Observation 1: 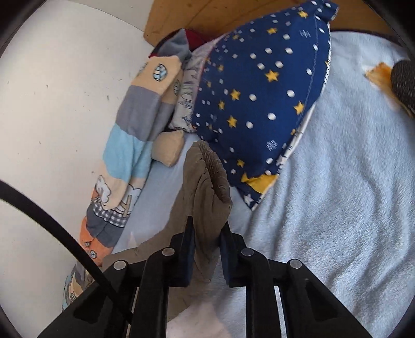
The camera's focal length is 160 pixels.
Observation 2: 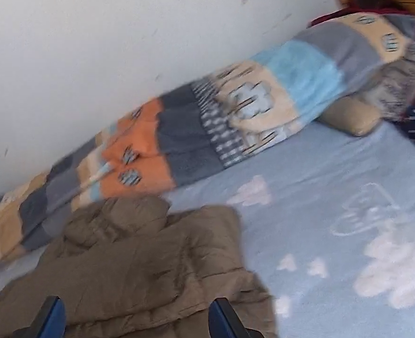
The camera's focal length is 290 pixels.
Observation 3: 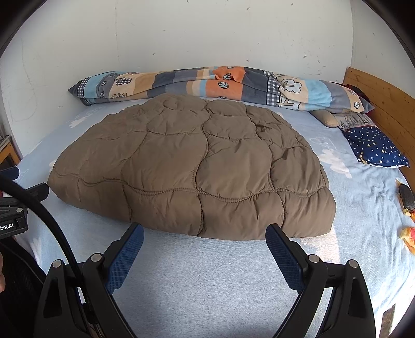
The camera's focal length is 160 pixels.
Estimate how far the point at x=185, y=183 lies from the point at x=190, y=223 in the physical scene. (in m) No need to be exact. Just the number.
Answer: 0.05
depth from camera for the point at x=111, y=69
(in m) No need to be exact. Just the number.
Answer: 0.96
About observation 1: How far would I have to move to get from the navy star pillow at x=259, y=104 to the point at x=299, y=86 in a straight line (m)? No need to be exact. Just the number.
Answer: 0.05
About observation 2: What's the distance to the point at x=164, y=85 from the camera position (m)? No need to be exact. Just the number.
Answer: 1.04
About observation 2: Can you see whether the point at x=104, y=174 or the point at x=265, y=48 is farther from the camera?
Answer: point at x=265, y=48
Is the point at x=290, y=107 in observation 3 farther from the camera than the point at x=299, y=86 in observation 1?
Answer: yes
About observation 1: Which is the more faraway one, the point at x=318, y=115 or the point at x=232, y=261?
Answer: point at x=318, y=115
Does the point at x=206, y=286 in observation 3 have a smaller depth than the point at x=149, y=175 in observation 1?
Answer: yes
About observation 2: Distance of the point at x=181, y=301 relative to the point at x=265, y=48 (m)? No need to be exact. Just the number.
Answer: 0.97
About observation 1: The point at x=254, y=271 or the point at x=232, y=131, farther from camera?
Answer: point at x=232, y=131
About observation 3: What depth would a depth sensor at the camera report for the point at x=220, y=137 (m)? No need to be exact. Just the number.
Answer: 0.23
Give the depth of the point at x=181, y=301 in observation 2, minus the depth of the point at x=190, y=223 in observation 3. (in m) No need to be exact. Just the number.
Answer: 0.14
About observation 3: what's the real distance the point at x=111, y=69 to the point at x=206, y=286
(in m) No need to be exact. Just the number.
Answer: 1.55
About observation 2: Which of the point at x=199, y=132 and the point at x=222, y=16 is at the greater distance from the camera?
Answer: point at x=222, y=16
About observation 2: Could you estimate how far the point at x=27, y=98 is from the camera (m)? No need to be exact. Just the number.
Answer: 0.97
